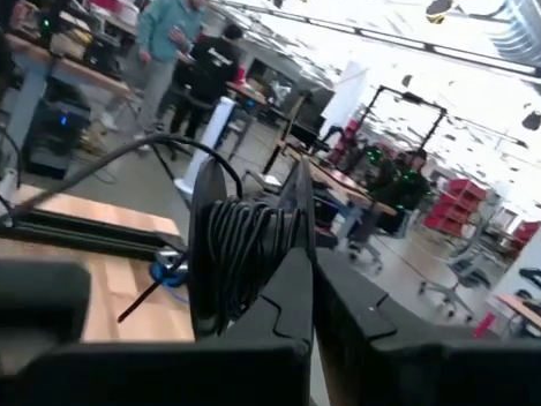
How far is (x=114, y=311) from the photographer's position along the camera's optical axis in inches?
20.59

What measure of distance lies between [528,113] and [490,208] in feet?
4.168

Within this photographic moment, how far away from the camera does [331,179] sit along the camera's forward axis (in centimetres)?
329.1

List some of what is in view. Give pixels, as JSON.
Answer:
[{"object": "cord", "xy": [237, 268]}, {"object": "strand", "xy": [111, 156]}]

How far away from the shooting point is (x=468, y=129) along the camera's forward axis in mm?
4891

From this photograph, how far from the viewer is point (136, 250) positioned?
2.166 feet

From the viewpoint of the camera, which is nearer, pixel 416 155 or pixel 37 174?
pixel 37 174

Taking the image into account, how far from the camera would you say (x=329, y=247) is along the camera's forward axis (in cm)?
315.3

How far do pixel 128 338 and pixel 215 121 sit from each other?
3.130 meters

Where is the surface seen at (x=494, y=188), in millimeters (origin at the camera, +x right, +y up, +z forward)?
(2942, 190, 4831)

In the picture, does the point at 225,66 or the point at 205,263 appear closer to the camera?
the point at 205,263

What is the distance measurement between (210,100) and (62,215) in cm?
371.2

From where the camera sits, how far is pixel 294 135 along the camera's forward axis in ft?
12.976

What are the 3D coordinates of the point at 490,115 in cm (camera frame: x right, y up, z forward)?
(287.1, 113.5, 478.0)

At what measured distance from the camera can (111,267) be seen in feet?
1.993

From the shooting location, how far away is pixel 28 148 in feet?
7.342

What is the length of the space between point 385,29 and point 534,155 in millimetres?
2496

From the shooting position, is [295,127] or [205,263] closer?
[205,263]
